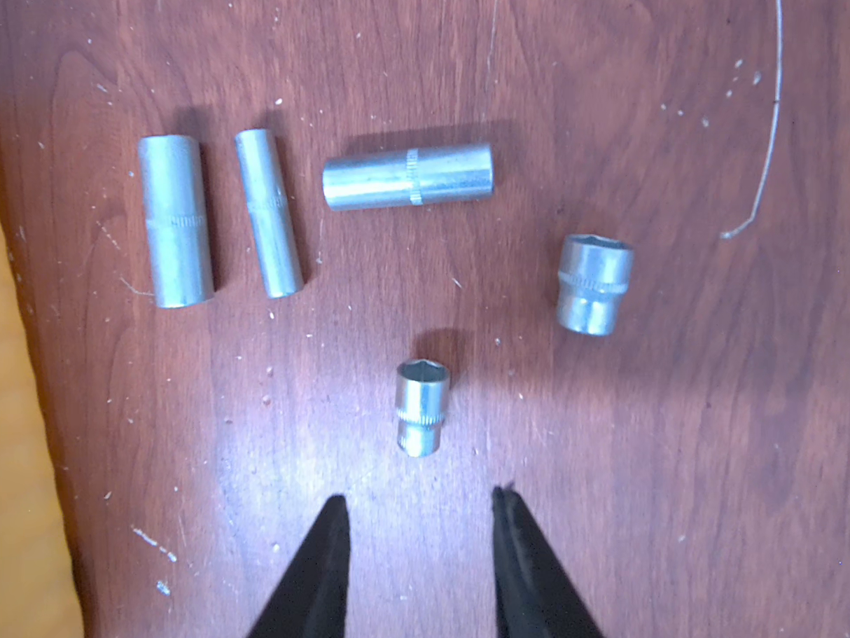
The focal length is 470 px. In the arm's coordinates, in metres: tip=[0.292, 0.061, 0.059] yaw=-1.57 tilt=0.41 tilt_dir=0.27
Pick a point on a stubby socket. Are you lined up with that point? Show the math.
Stubby socket: pixel (423, 407)
Where the gripper would land: (454, 423)
Offset right in the image ≈ -0.008 m
Offset up in the image ≈ 0.010 m
Image right, in the arm's axes = (cos(yaw), sin(yaw)) = (cos(-1.57), sin(-1.57)) = (0.001, -1.000)
Image up, in the arm's axes = (-sin(yaw), cos(yaw)) = (1.000, 0.001)
Move = offset right × image right + offset up × image up = -0.008 × (0.001, -1.000) + 0.010 × (1.000, 0.001) = (0.010, 0.008) m
Target = tip + move = (0.292, 0.061) + (0.010, 0.008) = (0.302, 0.069) m
Length of the move = √(0.010² + 0.008²) = 0.013 m
Lined up (within 0.02 m)? 0.013 < 0.02, so yes
